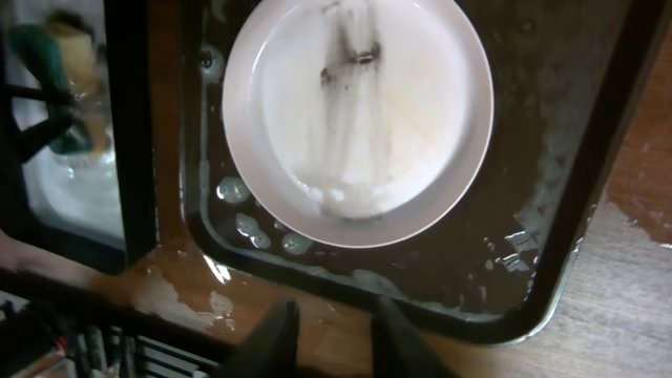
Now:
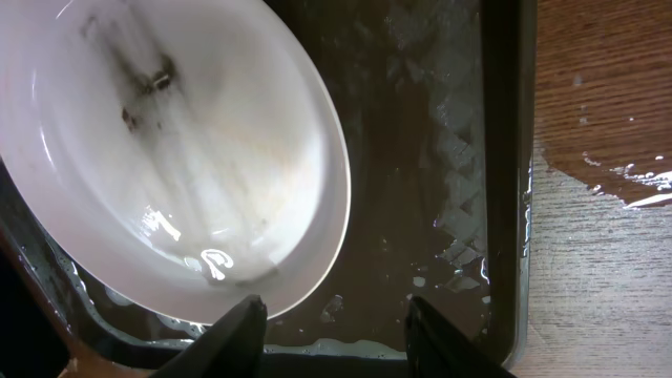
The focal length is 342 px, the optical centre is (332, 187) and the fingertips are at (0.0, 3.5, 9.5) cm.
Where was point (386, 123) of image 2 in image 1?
[510, 136]
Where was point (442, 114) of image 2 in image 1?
[550, 141]
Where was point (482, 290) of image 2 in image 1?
[529, 274]
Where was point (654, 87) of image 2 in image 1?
out of view
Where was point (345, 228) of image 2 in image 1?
[456, 202]
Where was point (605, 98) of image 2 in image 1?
[659, 163]
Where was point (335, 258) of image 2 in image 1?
[433, 223]
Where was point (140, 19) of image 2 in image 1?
[371, 14]
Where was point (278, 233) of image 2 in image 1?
[396, 189]
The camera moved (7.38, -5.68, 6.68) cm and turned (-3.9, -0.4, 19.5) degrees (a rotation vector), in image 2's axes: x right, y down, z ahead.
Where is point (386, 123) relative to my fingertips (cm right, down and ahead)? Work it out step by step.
Match in image 1: (510, 136)
Lens distortion: small
With the camera's turn undone = (510, 136) rotated by (3.9, 0.4, -19.5) degrees = (484, 54)
Disparity in x = 484 − 386 = 98 px
Pixels from centre = 484 − 332 = 152 px
Depth = (focal length × move right − pixels from centre × move ahead) ÷ disparity = (342 × 7.38 − 152 × 6.68) ÷ 98 = (2523.96 − 1015.36) ÷ 98 = 1508.6 ÷ 98 = 15.4 cm
Right of the camera = (x − centre x) × depth ÷ focal length = (386 − 332) × 15.4 ÷ 342 = 2.4 cm
Down from the camera = (y − centre y) × depth ÷ focal length = (123 − 187) × 15.4 ÷ 342 = -2.9 cm
Offset = (right, down, depth) − fingertips = (2.4, -2.9, 15.4) − (0.0, 3.5, 9.5) = (2.4, -6.4, 5.9) cm
Is that point where the fingertips would close? no
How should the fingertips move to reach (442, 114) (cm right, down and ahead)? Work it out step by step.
Match in image 1: (550, 141)
Lens distortion: small
With the camera's turn undone = (550, 141) rotated by (3.9, 0.4, -19.5) degrees = (525, 45)
Disparity in x = 525 − 442 = 83 px
Pixels from centre = 525 − 332 = 193 px
Depth = (focal length × move right − pixels from centre × move ahead) ÷ disparity = (342 × 7.38 − 193 × 6.68) ÷ 83 = (2523.96 − 1289.24) ÷ 83 = 1234.72 ÷ 83 = 14.9 cm
Right of the camera = (x − centre x) × depth ÷ focal length = (442 − 332) × 14.9 ÷ 342 = 4.8 cm
Down from the camera = (y − centre y) × depth ÷ focal length = (114 − 187) × 14.9 ÷ 342 = -3.2 cm
Offset = (right, down, depth) − fingertips = (4.8, -3.2, 14.9) − (0.0, 3.5, 9.5) = (4.8, -6.7, 5.4) cm
Is that point where the fingertips would close? no
